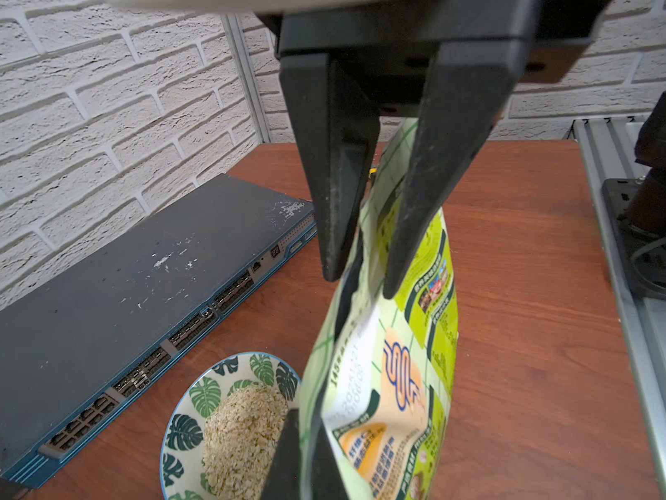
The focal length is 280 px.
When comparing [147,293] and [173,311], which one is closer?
[173,311]

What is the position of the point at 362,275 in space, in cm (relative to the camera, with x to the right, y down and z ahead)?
(1.1, 1.0, 11.0)

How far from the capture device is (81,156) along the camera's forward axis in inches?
17.42

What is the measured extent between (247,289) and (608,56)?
2.187 feet

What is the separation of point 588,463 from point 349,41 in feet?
0.996

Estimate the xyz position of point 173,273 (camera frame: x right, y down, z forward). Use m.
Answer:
(-0.226, 0.031, 0.375)

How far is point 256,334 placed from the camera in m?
0.333

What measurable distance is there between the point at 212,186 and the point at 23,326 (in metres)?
0.355

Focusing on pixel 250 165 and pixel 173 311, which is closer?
pixel 173 311

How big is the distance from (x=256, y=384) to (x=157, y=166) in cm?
51.5

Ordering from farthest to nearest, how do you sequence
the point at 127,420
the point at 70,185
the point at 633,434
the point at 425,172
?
the point at 70,185
the point at 127,420
the point at 633,434
the point at 425,172

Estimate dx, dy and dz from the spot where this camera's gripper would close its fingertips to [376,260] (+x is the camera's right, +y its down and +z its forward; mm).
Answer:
(27, -49, 26)

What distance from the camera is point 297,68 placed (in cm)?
9.6

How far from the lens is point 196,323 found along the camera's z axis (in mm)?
326

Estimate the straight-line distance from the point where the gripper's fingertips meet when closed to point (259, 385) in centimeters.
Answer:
19.1

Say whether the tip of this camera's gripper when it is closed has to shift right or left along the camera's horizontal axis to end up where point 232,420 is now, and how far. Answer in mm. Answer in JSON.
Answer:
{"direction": "left", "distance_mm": 82}

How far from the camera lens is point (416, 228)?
0.102 metres

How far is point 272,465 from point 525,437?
252 millimetres

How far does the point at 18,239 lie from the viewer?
1.260ft

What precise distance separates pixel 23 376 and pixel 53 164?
1.007ft

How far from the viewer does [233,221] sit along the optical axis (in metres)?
0.443

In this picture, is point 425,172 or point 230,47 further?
point 230,47

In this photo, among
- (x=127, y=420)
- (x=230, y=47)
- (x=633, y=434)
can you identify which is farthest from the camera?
(x=230, y=47)

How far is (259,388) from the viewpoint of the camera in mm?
259

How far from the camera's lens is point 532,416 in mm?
245

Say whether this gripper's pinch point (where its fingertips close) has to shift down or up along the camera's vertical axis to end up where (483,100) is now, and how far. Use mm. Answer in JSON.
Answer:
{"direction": "up", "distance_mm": 91}

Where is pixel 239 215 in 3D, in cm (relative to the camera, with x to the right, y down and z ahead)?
(-15.7, -5.3, 45.4)
